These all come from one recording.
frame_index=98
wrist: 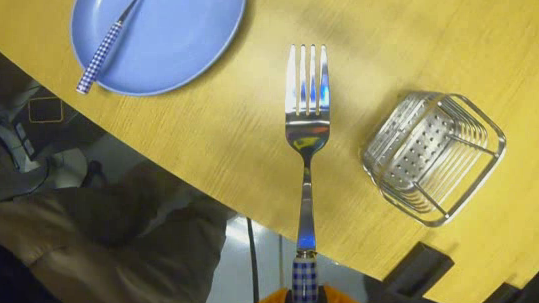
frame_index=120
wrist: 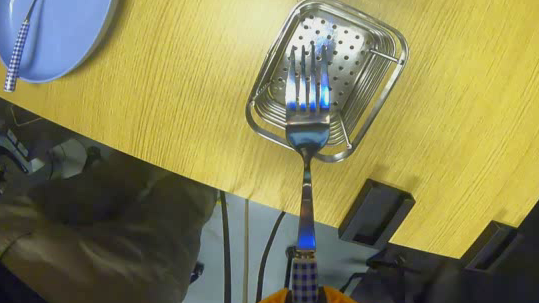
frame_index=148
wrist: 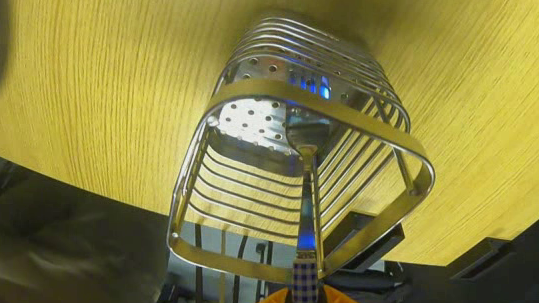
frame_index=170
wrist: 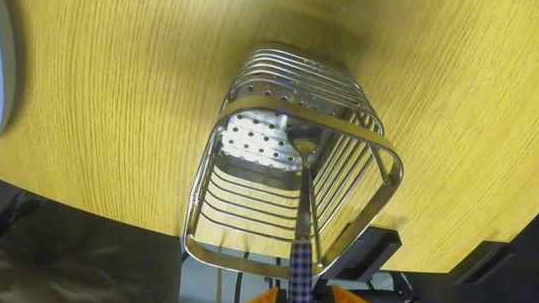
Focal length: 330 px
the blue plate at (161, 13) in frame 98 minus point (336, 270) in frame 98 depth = -853 mm
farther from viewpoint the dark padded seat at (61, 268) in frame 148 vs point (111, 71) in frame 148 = the dark padded seat at (61, 268) in frame 148
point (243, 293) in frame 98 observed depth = 1205 mm
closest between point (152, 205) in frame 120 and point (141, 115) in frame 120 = point (141, 115) in frame 120
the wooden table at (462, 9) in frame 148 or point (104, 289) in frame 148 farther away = point (104, 289) in frame 148
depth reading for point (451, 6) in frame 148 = 127 mm
